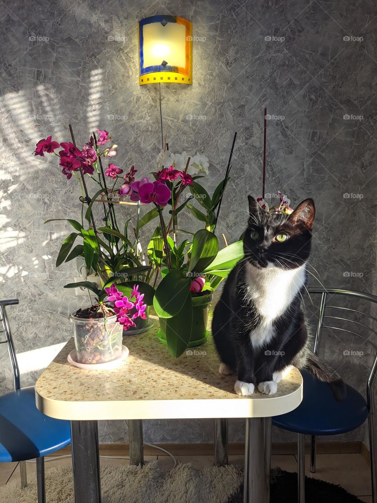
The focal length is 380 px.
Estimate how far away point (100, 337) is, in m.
0.97
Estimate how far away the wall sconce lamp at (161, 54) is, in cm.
167.1
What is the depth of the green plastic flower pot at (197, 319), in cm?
111.7
